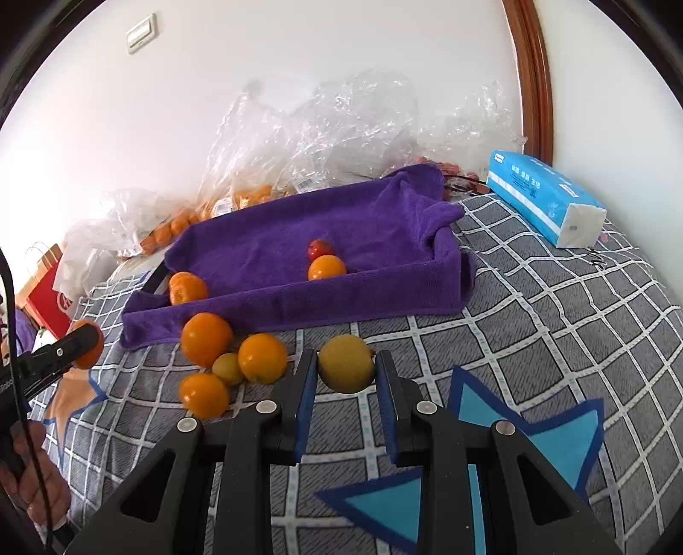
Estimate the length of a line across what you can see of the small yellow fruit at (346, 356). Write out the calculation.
Actual size ≈ 2.7 cm
Opposite edges: (346, 334), (346, 394)
Size in pixels = 394 - 334 = 60 px
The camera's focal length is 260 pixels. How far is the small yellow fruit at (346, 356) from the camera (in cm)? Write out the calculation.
Distance = focal length · actual size / size in pixels = 260 · 2.7 / 60 = 11.7 cm
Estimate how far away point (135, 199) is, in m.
0.34
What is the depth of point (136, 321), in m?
0.20
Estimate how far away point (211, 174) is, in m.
0.40
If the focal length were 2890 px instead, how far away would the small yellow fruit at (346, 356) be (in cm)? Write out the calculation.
Distance = focal length · actual size / size in pixels = 2890 · 2.7 / 60 = 130.1 cm
